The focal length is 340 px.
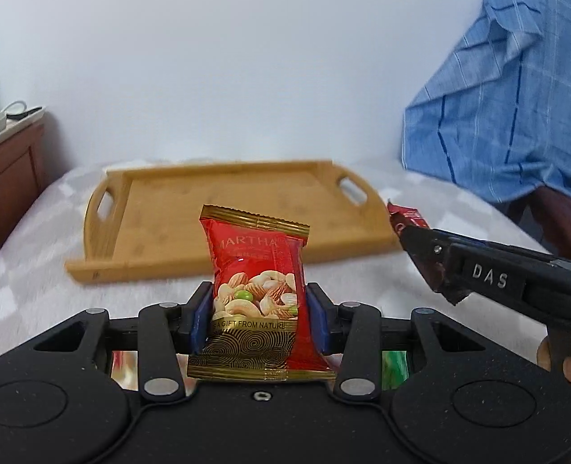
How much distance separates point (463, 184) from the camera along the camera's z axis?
65.4 cm

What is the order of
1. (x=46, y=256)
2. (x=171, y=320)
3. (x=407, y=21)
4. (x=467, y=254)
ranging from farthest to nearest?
(x=407, y=21) → (x=46, y=256) → (x=467, y=254) → (x=171, y=320)

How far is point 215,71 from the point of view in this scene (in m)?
0.599

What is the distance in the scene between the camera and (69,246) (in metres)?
0.348

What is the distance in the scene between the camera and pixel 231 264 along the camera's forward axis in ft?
0.476

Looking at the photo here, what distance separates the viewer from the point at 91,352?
0.069 m

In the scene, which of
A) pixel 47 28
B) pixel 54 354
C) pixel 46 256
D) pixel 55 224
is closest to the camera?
pixel 54 354

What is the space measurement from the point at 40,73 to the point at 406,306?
757 millimetres

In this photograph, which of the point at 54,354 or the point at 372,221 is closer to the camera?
the point at 54,354

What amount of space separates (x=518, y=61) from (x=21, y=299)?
3.404 ft

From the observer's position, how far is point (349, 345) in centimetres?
8.1

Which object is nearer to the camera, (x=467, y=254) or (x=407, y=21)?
(x=467, y=254)

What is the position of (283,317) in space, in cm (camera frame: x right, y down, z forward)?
(-0.1, 3.3, 12.9)

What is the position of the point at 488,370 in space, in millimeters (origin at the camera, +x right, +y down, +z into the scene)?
(47, 32, 62)

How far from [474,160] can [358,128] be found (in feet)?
0.925

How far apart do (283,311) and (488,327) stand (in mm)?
276

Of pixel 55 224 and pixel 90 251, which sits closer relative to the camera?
pixel 90 251

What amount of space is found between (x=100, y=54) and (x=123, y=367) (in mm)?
596

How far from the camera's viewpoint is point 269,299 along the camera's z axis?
0.438 feet

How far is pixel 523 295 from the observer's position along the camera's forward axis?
128mm

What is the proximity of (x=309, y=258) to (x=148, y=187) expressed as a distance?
0.276 m

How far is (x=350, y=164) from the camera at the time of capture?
69.3cm

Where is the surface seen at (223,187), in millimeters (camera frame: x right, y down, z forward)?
(-91, -65, 489)
